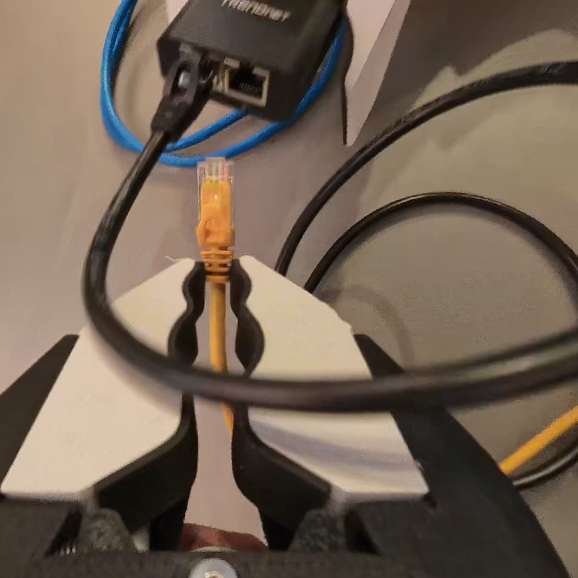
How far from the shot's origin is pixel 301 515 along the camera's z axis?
69 mm

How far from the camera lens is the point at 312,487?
0.212 ft

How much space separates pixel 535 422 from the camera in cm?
22.0

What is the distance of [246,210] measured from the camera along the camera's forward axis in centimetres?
24.8

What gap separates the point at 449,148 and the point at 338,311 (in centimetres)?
10.5

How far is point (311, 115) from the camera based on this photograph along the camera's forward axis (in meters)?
0.25

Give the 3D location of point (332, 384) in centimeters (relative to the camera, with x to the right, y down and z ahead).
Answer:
(0.6, 1.6, 7.0)

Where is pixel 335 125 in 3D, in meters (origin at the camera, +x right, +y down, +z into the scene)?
(0.024, -0.094, 0.251)

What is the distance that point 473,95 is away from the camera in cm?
23.7

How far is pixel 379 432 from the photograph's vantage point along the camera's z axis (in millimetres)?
75

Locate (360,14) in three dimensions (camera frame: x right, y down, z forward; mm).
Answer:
(23, -97, 157)

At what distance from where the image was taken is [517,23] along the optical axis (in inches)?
9.87

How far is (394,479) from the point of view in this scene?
68 millimetres
